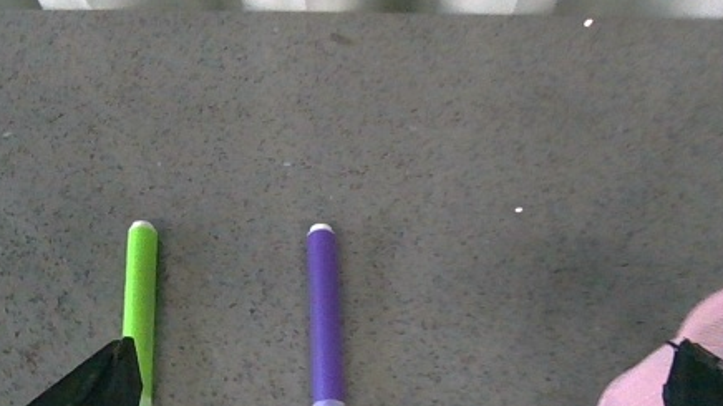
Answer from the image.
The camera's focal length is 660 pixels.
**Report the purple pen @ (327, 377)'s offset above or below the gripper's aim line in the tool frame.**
Down 6.0 in

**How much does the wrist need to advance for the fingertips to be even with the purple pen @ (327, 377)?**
6.5 in

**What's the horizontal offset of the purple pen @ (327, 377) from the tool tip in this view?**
Left 0.5 in

